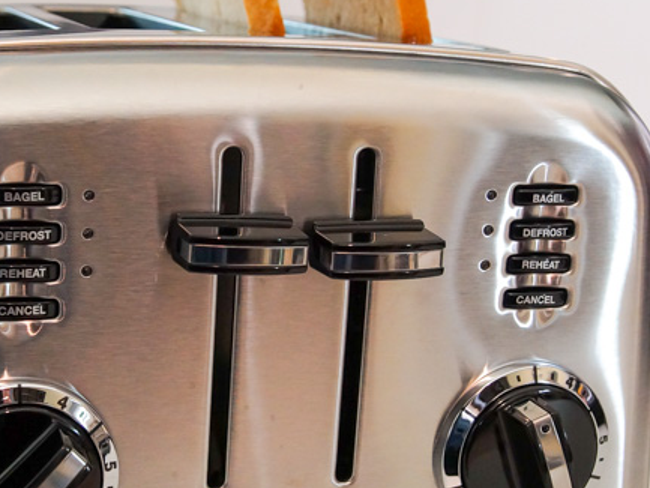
(1) I want to know how far the toaster lever at (237, 244) is from the camera. (Unit: centimeters) Tell me briefly.
Solution: Around 49.6 cm.
(2) How long would a straight line from the toaster lever at (237, 244) to the toaster at (216, 335) be? (Unit: centimeters) Answer in a sentence.
Solution: My estimate is 4.1 cm.
(3) What is the longest measurement of the toaster lever at (237, 244)? (Unit: centimeters) Answer in a sentence.
Solution: I'd guess 4.1 cm.
